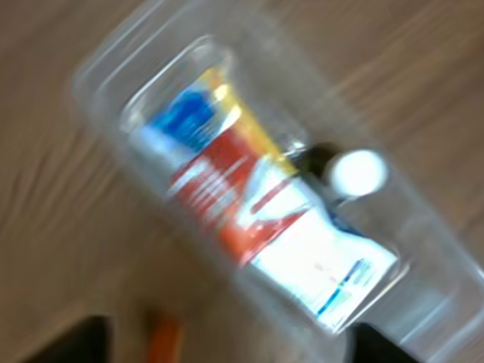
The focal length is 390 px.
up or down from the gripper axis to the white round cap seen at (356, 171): Down
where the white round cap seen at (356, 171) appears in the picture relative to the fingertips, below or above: Above
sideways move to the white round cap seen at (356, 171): Right 8.3cm
